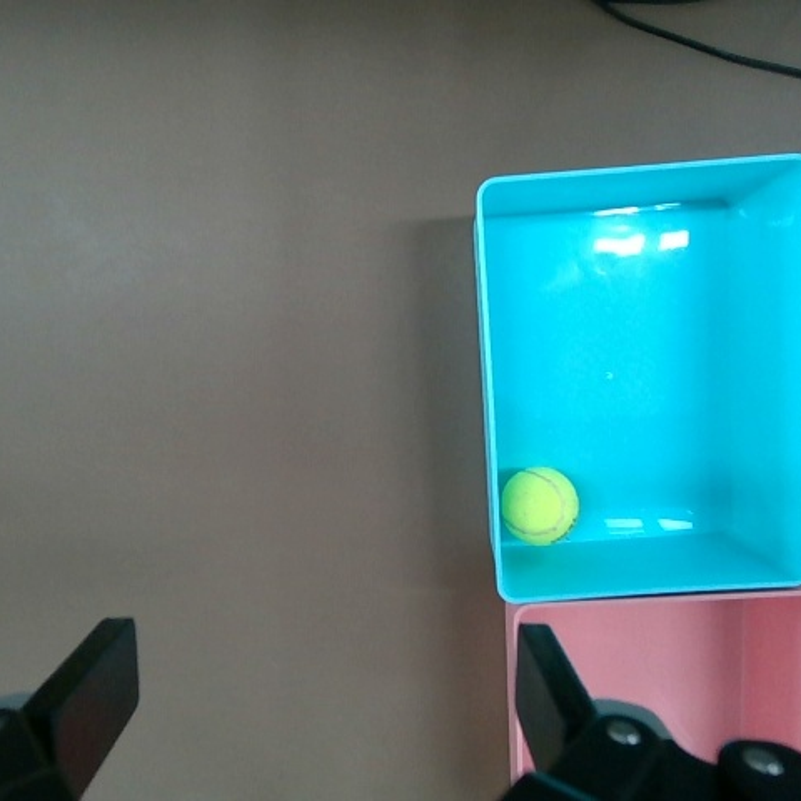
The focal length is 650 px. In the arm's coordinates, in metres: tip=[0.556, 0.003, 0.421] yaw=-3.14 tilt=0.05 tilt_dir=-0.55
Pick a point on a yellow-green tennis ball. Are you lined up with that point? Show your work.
Yellow-green tennis ball: at (539, 501)
Spot straight below the gripper: (379, 428)
Gap right in the picture ≈ 0.133 m
Gap up in the picture ≈ -0.054 m
Picture right, in the arm's axes = (cos(yaw), sin(yaw)) = (cos(-3.14), sin(-3.14)) = (-1.000, -0.002)
Picture up, in the arm's axes = (-sin(yaw), cos(yaw)) = (0.002, -1.000)
Move = gap right * picture right + gap up * picture up = 0.133 * (-1.000, -0.002) + (-0.054) * (0.002, -1.000) = (-0.133, 0.054) m
Target = tip + move = (0.556, 0.003) + (-0.133, 0.054) = (0.423, 0.057) m
Distance to move = sqrt((-0.133)^2 + 0.054^2) = 0.144 m
Lined up (within 0.02 m)? 0.144 >= 0.02, so no
